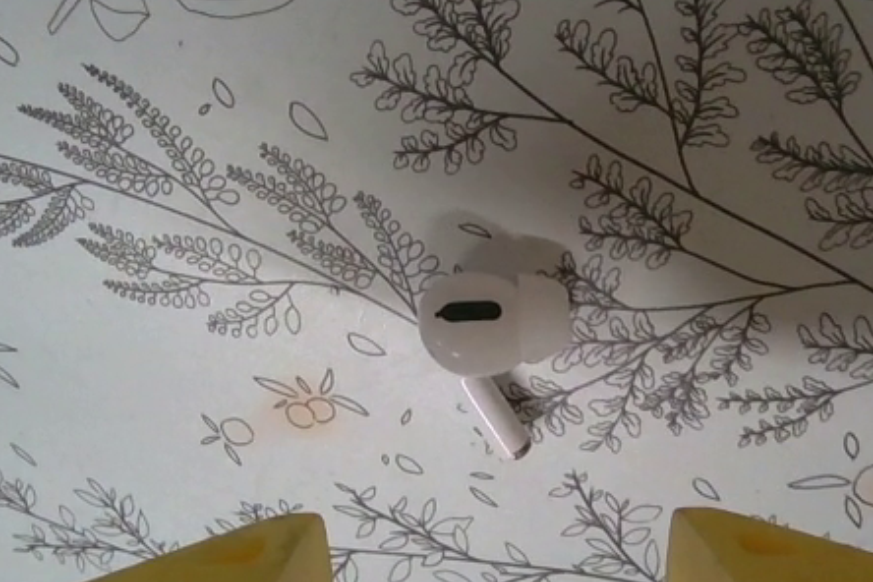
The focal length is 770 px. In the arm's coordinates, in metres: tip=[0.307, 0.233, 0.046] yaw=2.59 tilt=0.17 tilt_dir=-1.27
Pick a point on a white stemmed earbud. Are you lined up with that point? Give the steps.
White stemmed earbud: at (486, 323)
Going straight down, the gripper lands at: (521, 405)
Gap right in the picture ≈ -0.003 m
Gap up in the picture ≈ 0.019 m
Picture right, in the arm's axes = (cos(yaw), sin(yaw)) = (cos(2.59), sin(2.59)) = (-0.852, 0.524)
Picture up, in the arm's axes = (-sin(yaw), cos(yaw)) = (-0.524, -0.852)
Move = gap right · picture right + gap up · picture up = -0.003 · (-0.852, 0.524) + 0.019 · (-0.524, -0.852) = (-0.007, -0.018) m
Goal = tip + move = (0.307, 0.233) + (-0.007, -0.018) = (0.300, 0.215) m
Length of the move = √((-0.007)² + (-0.018)²) = 0.019 m
Lined up (within 0.02 m)? 0.019 < 0.02, so yes
